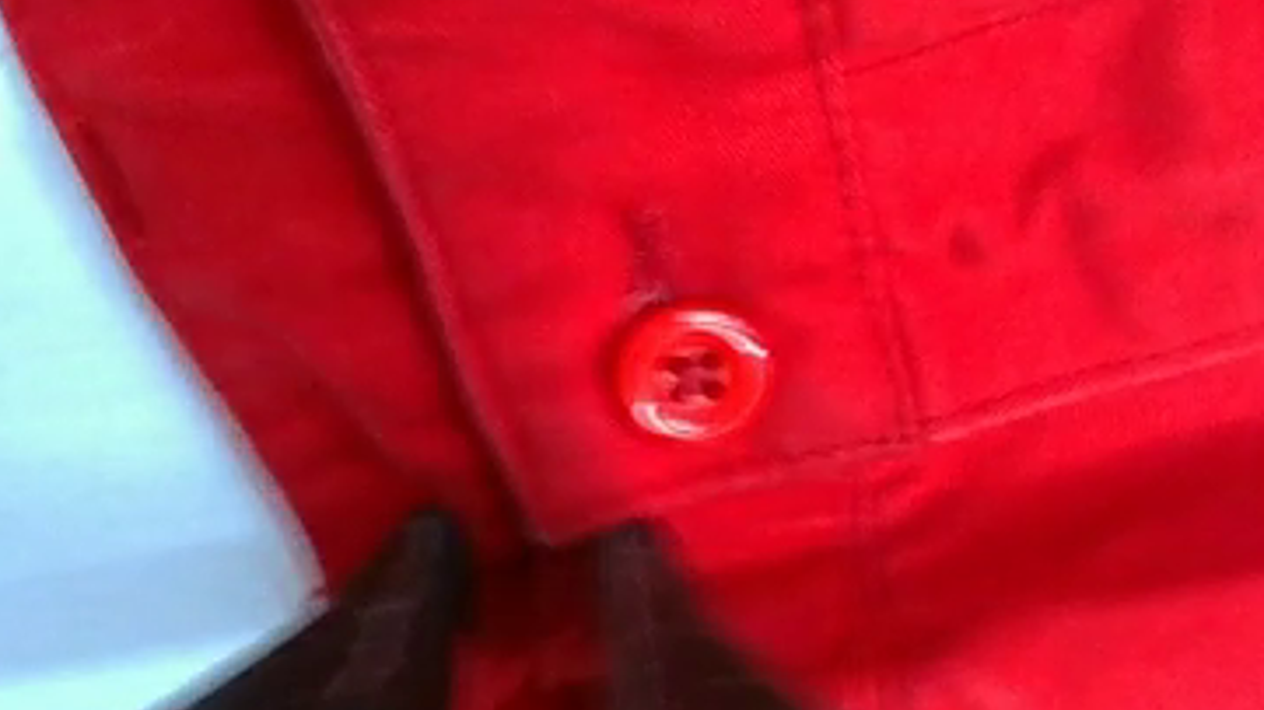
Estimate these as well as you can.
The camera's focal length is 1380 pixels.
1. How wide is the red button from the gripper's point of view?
Around 0.6 in.
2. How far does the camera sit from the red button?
Around 5.0 in.
